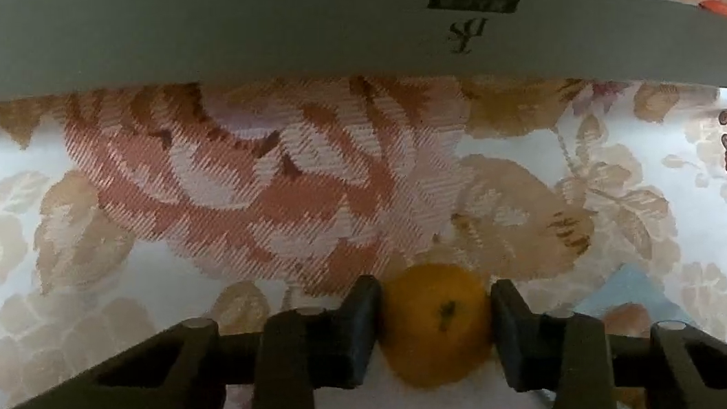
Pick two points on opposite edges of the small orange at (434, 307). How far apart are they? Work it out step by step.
Physical size ≈ 3.4 cm
Opposite edges: (432, 263), (438, 386)
Apparent size = √((438 − 432)² + (386 − 263)²) = 123 px
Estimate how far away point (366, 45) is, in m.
0.13
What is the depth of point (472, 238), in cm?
18.3
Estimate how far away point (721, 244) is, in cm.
21.4
